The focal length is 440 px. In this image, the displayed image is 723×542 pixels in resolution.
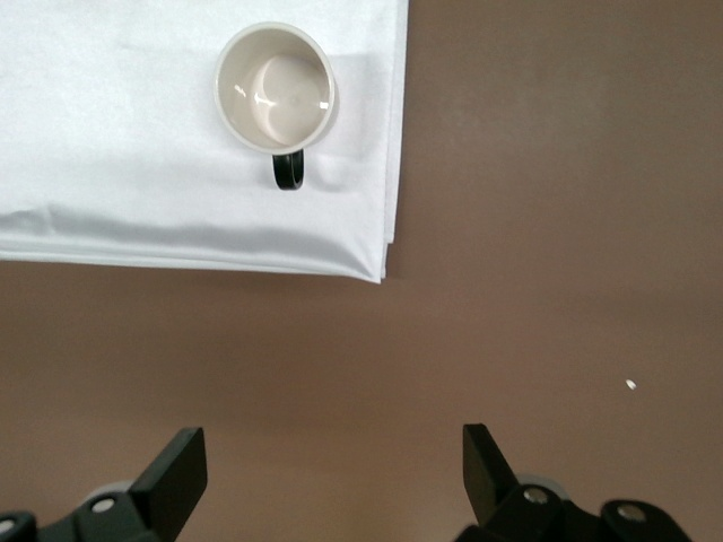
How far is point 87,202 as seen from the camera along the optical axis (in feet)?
1.45

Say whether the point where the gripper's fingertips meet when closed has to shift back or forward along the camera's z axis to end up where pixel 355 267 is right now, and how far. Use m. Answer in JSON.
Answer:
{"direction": "forward", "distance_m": 0.278}

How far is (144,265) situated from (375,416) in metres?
0.30

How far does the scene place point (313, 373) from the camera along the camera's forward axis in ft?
1.61

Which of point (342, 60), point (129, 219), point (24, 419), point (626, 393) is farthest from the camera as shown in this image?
point (24, 419)

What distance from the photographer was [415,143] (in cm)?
42.4

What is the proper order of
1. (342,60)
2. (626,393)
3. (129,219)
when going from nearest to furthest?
(342,60)
(129,219)
(626,393)

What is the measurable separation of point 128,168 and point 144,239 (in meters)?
0.07

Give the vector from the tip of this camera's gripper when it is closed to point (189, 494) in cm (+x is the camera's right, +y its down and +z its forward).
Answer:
(-4.4, 0.9, -2.8)

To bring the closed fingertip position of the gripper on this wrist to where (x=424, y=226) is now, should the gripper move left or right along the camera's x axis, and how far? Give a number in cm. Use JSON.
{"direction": "right", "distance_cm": 7.2}

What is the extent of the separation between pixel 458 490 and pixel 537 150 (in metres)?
0.40

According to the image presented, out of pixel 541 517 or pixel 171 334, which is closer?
pixel 541 517

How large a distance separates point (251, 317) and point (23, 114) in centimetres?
30.0

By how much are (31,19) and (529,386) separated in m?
0.62

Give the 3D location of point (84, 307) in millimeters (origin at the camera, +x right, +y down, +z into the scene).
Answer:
(-311, 39, 482)

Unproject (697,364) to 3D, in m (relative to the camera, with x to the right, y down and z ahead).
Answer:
(0.362, 0.099, 0.471)

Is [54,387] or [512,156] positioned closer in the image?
[512,156]

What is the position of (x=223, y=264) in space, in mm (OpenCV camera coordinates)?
(-146, -8, 451)

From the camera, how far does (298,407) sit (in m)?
0.50

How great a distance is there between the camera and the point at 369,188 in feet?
1.39

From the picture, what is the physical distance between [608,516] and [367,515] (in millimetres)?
509

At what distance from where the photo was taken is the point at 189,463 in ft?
0.44

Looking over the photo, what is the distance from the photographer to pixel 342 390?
0.49 metres

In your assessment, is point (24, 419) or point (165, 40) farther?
point (24, 419)

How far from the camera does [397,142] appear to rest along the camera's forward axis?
1.373ft

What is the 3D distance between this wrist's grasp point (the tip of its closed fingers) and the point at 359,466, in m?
0.40

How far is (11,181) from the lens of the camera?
441 mm
